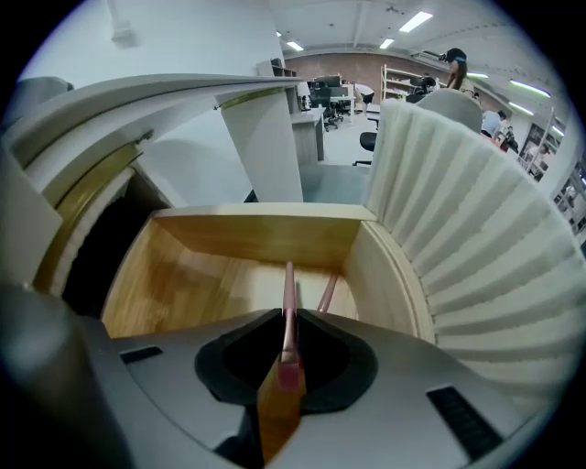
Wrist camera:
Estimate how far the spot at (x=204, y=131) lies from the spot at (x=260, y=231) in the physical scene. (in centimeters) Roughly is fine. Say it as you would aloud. eighty centimetres
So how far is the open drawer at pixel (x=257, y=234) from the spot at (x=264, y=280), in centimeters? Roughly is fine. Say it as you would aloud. seven centimetres
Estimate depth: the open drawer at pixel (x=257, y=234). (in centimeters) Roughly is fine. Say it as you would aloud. thirteen centimetres
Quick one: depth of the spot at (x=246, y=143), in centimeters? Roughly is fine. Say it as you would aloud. forty-seven centimetres
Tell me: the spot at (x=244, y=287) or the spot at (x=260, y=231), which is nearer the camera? the spot at (x=260, y=231)
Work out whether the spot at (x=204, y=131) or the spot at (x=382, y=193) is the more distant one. the spot at (x=204, y=131)
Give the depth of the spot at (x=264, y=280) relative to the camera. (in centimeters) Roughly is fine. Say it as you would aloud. seventeen centimetres
